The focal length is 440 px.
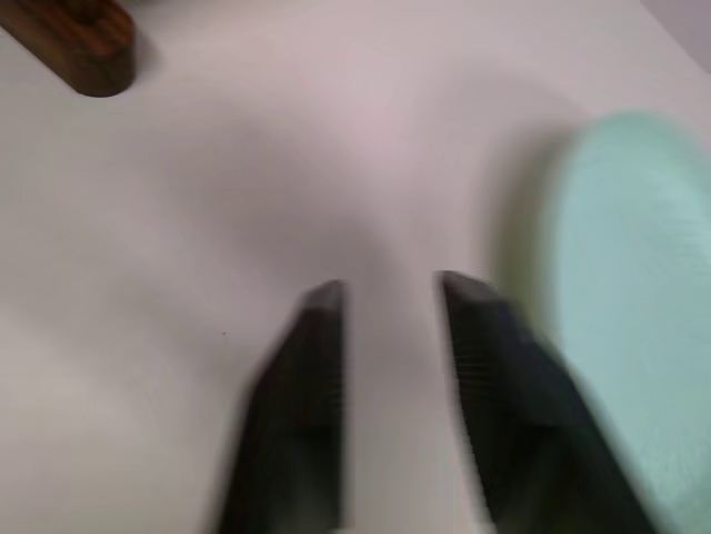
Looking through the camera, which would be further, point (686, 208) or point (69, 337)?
point (686, 208)

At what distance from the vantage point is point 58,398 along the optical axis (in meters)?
0.111

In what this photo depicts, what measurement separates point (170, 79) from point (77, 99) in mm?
29

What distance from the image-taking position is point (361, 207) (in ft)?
0.547

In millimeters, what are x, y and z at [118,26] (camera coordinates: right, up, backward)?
(-70, 73, -131)

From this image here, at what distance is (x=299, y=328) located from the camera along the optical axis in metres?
0.077

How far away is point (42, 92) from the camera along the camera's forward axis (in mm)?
135

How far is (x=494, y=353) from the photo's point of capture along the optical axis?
0.069 meters

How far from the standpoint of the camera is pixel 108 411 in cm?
11.5

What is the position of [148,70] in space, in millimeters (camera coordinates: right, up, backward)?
(-68, 66, -146)

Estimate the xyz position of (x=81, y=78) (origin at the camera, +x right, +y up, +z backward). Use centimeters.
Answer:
(-8.3, 5.8, -13.4)

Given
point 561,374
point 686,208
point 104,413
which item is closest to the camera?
point 561,374

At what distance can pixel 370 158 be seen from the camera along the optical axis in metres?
0.177

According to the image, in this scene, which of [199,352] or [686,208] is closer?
[199,352]

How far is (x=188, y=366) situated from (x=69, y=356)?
0.099ft

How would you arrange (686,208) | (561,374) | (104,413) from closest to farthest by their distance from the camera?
(561,374)
(104,413)
(686,208)

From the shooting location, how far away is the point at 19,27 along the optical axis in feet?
0.432

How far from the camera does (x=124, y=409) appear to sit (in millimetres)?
116

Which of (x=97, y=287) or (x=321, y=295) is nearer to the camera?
(x=321, y=295)

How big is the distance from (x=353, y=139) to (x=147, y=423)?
4.88 inches

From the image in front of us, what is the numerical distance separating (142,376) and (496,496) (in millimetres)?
96

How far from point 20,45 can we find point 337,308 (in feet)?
0.454
